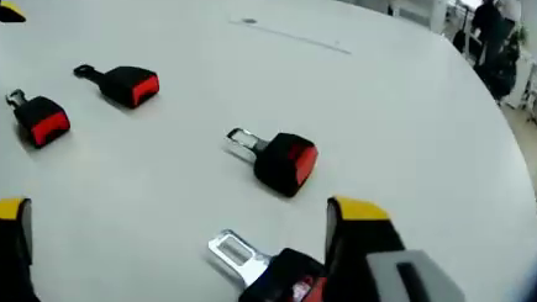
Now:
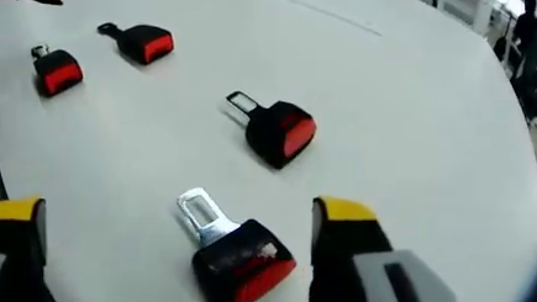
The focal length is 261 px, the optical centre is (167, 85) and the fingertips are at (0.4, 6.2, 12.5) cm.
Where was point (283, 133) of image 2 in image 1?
[292, 164]
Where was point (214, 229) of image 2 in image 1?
[252, 267]
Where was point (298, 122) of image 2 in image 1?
[302, 151]
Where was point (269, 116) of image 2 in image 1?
[274, 149]
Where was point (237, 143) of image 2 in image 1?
[247, 179]
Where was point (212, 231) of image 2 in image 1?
[251, 269]
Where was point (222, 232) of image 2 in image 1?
[261, 267]
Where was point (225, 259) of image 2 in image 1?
[277, 290]
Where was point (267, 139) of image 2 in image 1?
[276, 172]
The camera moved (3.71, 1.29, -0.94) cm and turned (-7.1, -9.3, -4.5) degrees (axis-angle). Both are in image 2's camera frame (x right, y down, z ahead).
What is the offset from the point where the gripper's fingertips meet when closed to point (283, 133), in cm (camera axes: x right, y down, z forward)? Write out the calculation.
Same point in image 1: (292, 164)
Lens distortion: too large to triangulate
Depth ≈ 18.1 cm
Right of the camera ≈ 8.7 cm
Down from the camera ≈ 3.6 cm
Offset = (right, down, depth) - fingertips = (8.7, 3.6, 18.1) - (0.4, 6.2, 12.5) = (8.3, -2.6, 5.6) cm
Is that point where the fingertips would close? no
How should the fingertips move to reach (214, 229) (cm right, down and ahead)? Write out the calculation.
Same point in image 1: (252, 267)
Lens distortion: too large to triangulate
Depth ≈ 15.0 cm
Right of the camera ≈ 3.0 cm
Down from the camera ≈ 9.5 cm
Offset = (right, down, depth) - fingertips = (3.0, 9.5, 15.0) - (0.4, 6.2, 12.5) = (2.6, 3.3, 2.5) cm
Is that point where the fingertips would close? no
